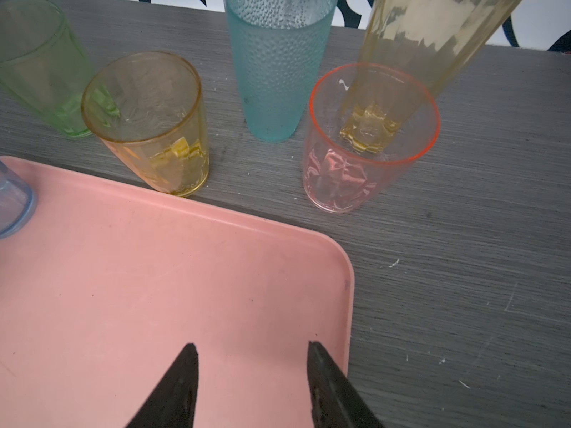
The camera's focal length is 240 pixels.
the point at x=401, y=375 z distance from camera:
18.9 centimeters.
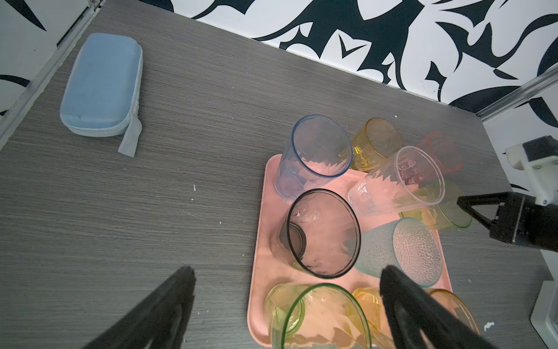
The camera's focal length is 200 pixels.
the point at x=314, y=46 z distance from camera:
53.4 centimeters.
